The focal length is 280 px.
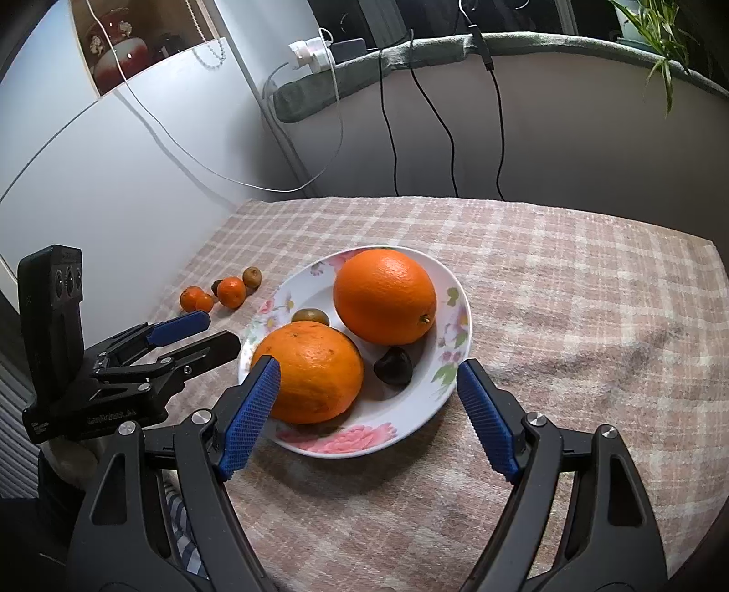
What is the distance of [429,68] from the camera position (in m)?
0.304

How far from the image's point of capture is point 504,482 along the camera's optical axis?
0.384 feet

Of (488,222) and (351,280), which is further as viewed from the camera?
(488,222)

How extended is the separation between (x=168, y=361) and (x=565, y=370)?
9.47 inches

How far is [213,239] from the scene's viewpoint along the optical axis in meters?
0.492

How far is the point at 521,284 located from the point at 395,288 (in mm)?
119

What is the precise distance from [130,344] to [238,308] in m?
0.163

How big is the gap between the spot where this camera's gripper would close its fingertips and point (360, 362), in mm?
39

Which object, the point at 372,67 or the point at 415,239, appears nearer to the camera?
the point at 415,239

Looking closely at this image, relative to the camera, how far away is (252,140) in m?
0.533

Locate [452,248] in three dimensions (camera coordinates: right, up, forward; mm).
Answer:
(84, 39, 264)

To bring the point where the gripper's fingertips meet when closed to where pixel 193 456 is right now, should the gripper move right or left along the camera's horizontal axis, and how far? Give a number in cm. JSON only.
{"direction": "left", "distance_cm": 4.7}

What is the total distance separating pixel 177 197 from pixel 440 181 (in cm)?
49.3

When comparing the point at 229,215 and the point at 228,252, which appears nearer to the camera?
the point at 228,252

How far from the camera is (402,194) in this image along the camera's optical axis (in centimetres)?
52.1

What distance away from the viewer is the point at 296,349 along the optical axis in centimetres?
15.2

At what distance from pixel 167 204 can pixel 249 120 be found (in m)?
0.265

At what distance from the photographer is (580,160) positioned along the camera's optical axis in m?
0.281

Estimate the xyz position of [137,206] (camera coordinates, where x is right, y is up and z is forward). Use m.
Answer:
(-0.415, 0.149, 0.366)

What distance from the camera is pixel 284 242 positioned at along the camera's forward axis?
377mm

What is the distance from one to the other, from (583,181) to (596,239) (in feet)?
0.565

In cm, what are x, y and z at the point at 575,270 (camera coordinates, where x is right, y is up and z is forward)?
(18.2, 1.5, 19.5)

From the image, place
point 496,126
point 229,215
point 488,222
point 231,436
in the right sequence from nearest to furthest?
point 231,436
point 488,222
point 496,126
point 229,215

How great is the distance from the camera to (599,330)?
0.153 metres

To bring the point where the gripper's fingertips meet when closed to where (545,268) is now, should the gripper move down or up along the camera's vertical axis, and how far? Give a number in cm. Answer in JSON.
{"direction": "up", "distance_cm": 5.3}

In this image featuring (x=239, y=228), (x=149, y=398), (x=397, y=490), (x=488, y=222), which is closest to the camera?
(x=149, y=398)

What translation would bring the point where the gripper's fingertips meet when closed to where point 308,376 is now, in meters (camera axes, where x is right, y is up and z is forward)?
(-0.032, -0.011, 0.014)
